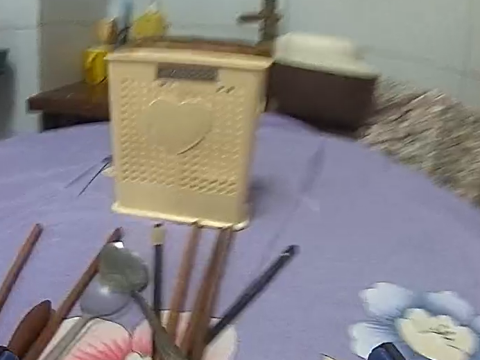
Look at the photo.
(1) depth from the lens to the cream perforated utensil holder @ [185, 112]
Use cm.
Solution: 35.8 centimeters
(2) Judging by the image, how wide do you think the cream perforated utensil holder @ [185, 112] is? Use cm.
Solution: 13.0 centimeters
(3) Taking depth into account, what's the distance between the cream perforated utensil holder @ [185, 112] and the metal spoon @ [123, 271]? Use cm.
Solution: 14.6 centimeters
